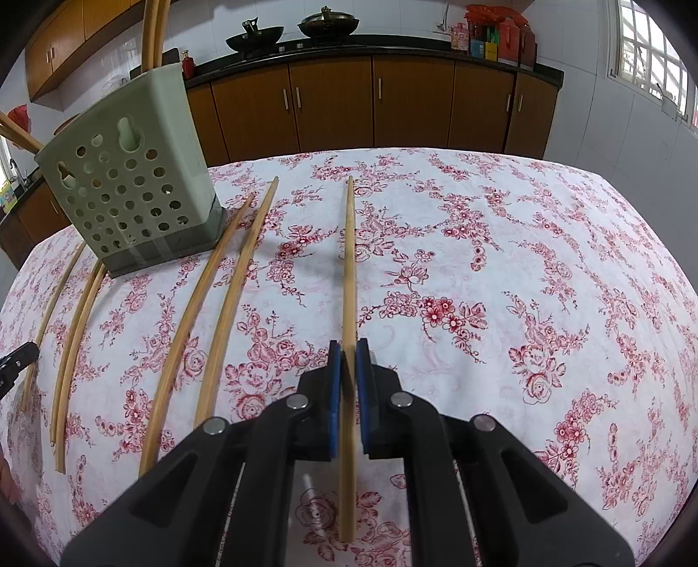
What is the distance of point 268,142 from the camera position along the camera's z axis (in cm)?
117.3

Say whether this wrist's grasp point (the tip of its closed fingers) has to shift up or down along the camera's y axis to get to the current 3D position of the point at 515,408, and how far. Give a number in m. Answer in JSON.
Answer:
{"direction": "down", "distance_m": 0.026}

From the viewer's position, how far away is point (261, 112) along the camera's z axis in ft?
3.414

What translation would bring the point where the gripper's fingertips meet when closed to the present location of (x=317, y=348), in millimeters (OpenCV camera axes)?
(-17, -4, 6)

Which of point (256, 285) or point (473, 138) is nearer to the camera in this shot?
point (256, 285)

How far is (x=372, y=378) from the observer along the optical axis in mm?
87

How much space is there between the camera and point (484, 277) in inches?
6.34

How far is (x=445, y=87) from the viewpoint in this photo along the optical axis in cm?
100.3

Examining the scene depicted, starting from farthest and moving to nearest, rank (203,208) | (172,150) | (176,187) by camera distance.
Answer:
(203,208)
(176,187)
(172,150)

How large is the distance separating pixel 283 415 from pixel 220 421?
1.8 cm

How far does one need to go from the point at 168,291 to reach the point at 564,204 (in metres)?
0.402

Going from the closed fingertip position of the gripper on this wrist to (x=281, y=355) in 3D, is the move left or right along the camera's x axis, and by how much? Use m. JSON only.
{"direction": "left", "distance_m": 0.036}

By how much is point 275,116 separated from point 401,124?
2.057ft

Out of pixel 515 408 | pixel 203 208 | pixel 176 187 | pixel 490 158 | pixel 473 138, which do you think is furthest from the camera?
pixel 473 138

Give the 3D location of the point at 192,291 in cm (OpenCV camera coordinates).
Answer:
(-10.8, 0.5, 16.3)

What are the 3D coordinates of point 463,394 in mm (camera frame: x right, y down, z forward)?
(56, 53, 114)

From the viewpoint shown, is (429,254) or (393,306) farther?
(429,254)

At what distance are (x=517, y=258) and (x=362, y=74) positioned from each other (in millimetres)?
1232

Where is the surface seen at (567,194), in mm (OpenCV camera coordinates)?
(281, -116, 243)

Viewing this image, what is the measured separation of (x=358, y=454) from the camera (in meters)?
0.100

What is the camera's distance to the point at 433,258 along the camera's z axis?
0.174m

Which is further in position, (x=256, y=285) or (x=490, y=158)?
(x=490, y=158)

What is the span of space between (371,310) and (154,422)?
0.140 meters

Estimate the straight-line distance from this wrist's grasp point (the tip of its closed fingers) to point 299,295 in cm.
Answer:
5.2

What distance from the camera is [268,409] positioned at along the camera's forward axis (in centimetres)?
7.1

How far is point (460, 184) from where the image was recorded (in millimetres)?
241

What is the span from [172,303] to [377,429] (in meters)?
0.161
